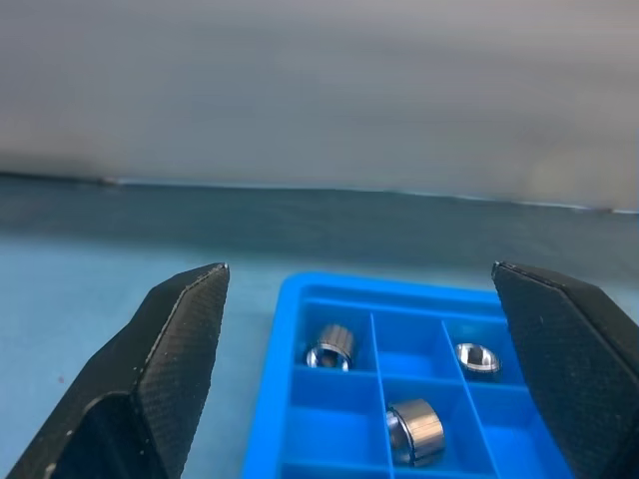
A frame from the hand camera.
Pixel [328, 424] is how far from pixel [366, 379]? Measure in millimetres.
36mm.
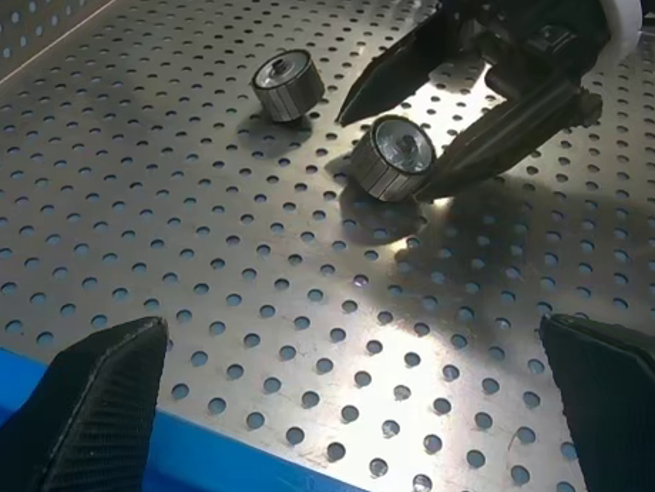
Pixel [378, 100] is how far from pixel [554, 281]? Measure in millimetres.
127mm.
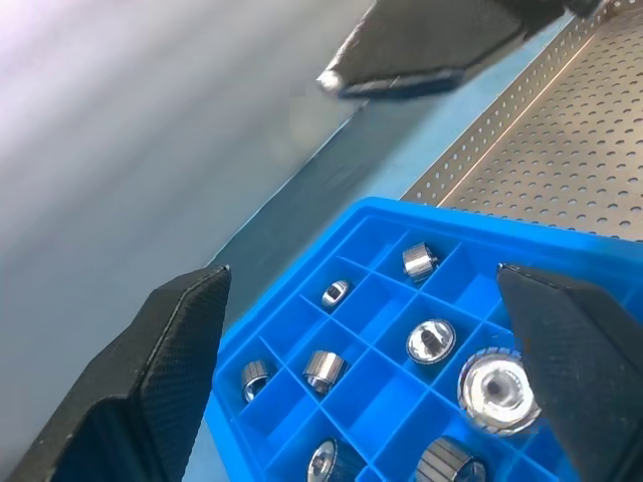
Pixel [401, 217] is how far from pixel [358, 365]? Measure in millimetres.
147mm.
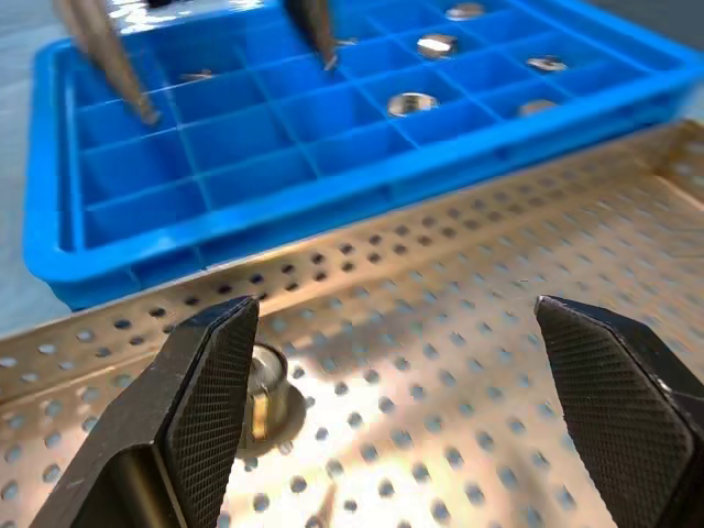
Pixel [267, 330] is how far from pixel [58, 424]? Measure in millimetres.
89mm.
